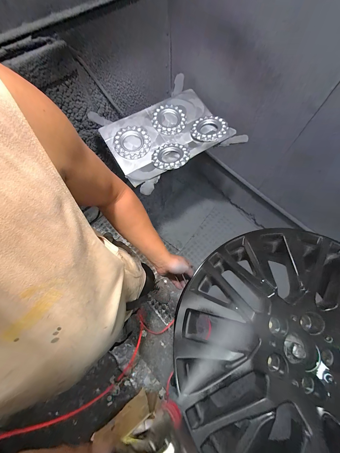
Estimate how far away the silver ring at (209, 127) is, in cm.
86.7
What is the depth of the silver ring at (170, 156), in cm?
81.5
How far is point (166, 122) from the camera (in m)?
0.879
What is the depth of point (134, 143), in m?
0.843
